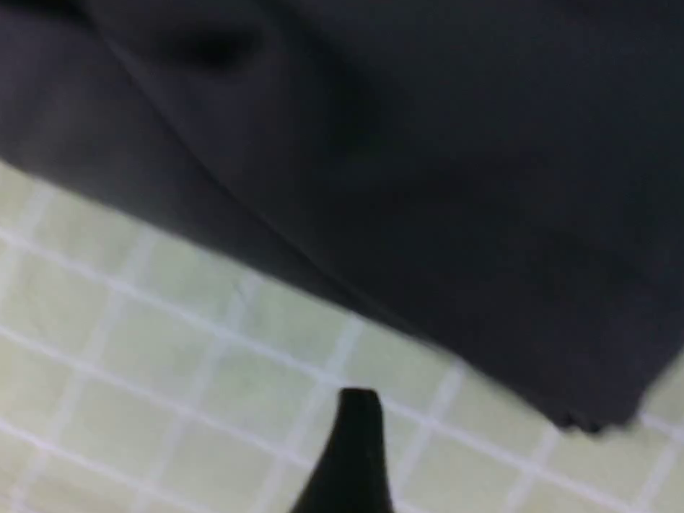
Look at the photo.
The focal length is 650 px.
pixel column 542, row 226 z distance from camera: 26.0 centimetres
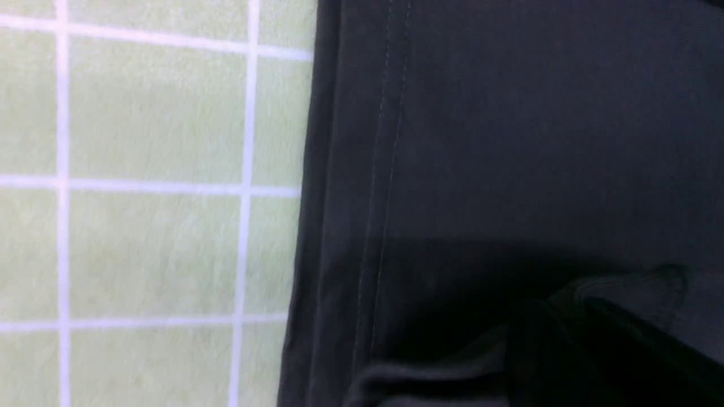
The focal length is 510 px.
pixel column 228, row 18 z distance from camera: 14.0 centimetres
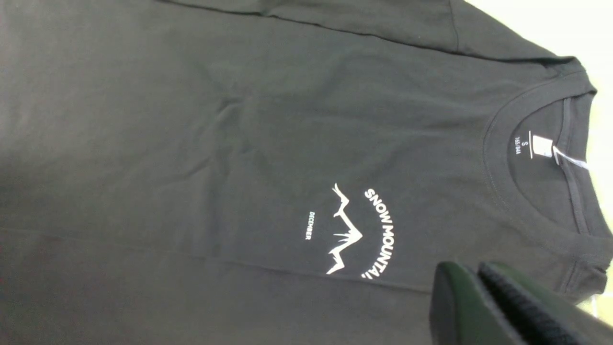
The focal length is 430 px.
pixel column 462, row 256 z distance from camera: 36.8 centimetres
